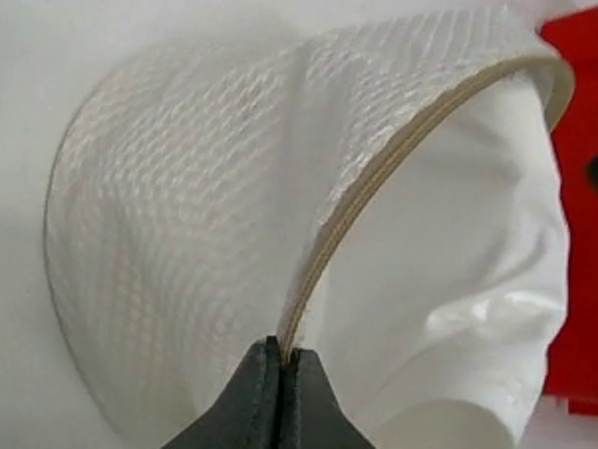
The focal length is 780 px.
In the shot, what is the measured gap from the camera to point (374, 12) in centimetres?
39.4

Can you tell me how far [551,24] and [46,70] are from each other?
0.398 m

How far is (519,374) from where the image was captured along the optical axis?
7.04 inches

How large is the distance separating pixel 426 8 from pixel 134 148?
263 millimetres

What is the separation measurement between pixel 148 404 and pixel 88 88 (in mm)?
104

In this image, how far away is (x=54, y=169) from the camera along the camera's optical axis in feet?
0.805

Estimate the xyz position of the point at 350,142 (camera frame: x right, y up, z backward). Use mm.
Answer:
(10, 16, -158)

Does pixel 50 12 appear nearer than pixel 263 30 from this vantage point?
Yes

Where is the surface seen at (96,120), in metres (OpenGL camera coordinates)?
(-0.064, 0.033, -0.252)

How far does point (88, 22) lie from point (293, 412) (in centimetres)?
19.1

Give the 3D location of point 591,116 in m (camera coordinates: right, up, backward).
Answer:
(0.188, 0.069, -0.499)

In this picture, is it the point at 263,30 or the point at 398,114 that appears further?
the point at 263,30

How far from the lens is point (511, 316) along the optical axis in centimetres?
18.5

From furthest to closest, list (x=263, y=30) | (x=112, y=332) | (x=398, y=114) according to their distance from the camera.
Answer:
(x=263, y=30) > (x=112, y=332) > (x=398, y=114)

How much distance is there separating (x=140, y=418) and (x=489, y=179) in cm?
13.0

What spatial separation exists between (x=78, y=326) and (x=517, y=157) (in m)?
0.137

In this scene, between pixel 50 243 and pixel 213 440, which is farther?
pixel 50 243

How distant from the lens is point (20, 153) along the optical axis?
0.238 metres

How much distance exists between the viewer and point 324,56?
0.602 feet

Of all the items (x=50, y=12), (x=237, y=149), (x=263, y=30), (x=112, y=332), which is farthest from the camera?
(x=263, y=30)

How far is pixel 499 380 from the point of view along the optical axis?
0.174 meters

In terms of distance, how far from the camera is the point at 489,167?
0.634ft

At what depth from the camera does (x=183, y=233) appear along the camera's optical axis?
0.641 ft
